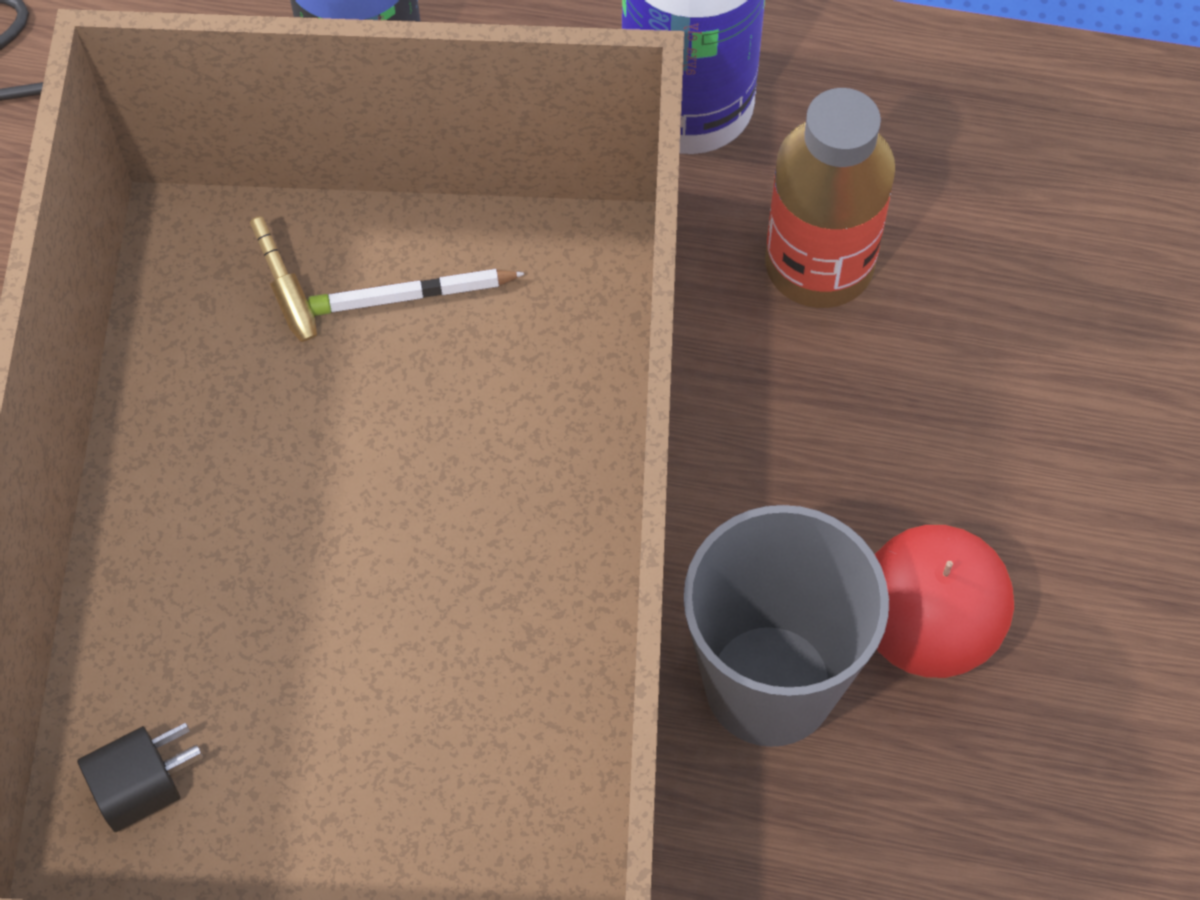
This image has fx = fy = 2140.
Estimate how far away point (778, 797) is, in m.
0.863
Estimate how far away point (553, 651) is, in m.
0.888
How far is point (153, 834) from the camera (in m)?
0.855
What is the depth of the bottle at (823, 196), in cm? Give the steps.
Real size ≈ 4.9 cm
Edge pixels: (773, 187), (887, 208)
Apparent size = sqrt((887 - 773)^2 + (208 - 187)^2) = 116 px
Distance = focal length * real size / apparent size = 2140 * 4.9 / 116 = 90.4 cm
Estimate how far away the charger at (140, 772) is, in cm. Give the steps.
Real size ≈ 4.7 cm
Edge pixels: (93, 797), (196, 744)
Apparent size = sqrt((196 - 93)^2 + (797 - 744)^2) = 116 px
Distance = focal length * real size / apparent size = 2140 * 4.7 / 116 = 86.7 cm
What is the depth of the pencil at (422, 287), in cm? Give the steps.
Real size ≈ 9.5 cm
Edge pixels: (310, 306), (521, 272)
Apparent size = sqrt((521 - 310)^2 + (306 - 272)^2) = 214 px
Distance = focal length * real size / apparent size = 2140 * 9.5 / 214 = 95.0 cm
